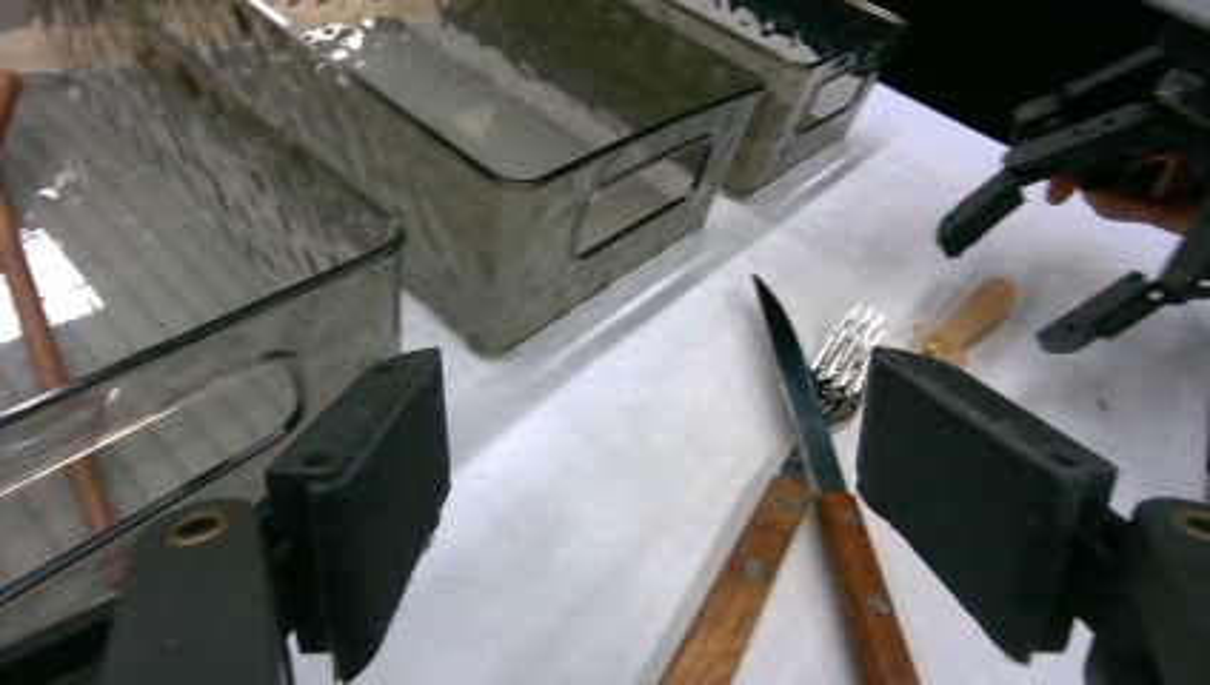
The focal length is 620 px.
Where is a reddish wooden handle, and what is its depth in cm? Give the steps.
Location: (709, 655)
Opposite edges: (717, 575), (762, 599)
Size in pixels = √((762 − 717)² + (599 − 575)²) = 51 px
Physical size ≈ 1.4 cm
Depth = focal length × physical size ÷ size in pixels = 620 × 1.4 ÷ 51 = 17.0 cm
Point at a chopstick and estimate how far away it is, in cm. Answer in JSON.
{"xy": [27, 301], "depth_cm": 19.8}
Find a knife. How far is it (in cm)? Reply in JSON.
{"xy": [874, 635], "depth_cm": 17.5}
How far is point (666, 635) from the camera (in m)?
0.175
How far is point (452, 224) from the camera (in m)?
0.198
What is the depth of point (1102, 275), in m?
0.373
